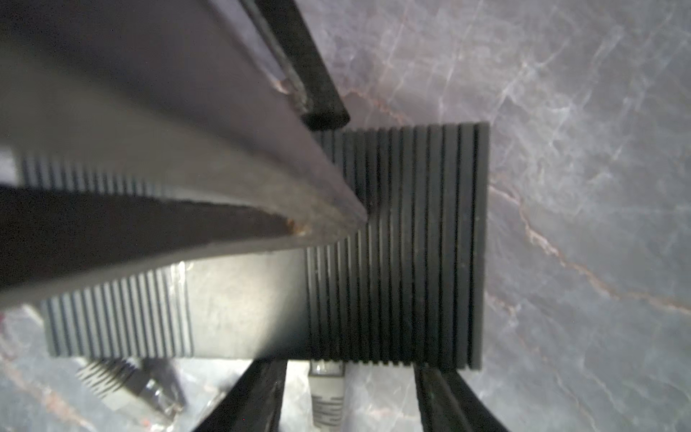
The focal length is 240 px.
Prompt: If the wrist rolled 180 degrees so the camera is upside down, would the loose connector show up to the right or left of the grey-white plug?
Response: Right.

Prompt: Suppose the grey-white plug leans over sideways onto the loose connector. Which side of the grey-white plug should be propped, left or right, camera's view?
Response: Left.

